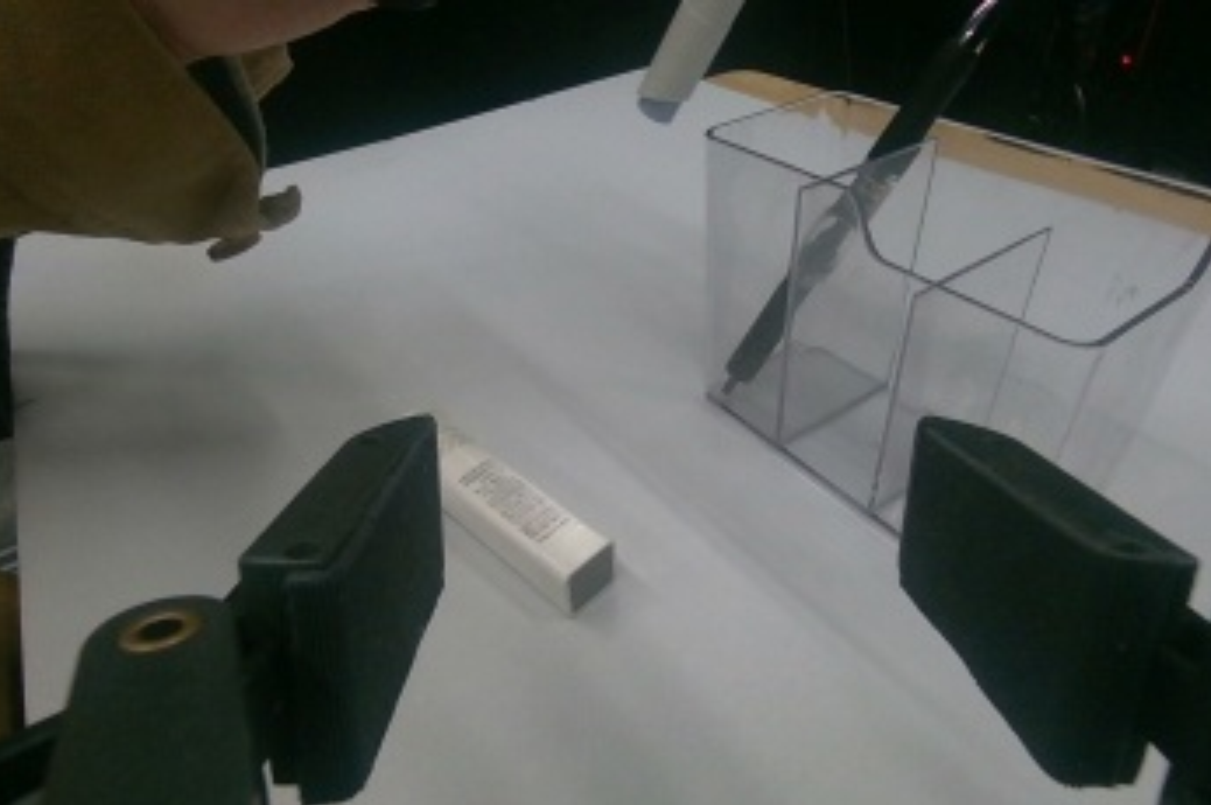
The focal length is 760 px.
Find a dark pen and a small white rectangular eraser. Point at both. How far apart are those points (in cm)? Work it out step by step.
Dark pen: pixel (827, 225), depth ≈ 20.4 cm
Small white rectangular eraser: pixel (526, 523), depth ≈ 22.1 cm
Offset across the image ≈ 11.6 cm
Depth offset = 22.1 − 20.4 = 1.7 cm
Straight-line distance = √(offset across the image² + depth offset²) = √(11.6² + 1.7²) = 11.7 cm
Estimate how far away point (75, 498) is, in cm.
27.3
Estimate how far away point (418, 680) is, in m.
0.206
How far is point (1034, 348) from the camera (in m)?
0.167
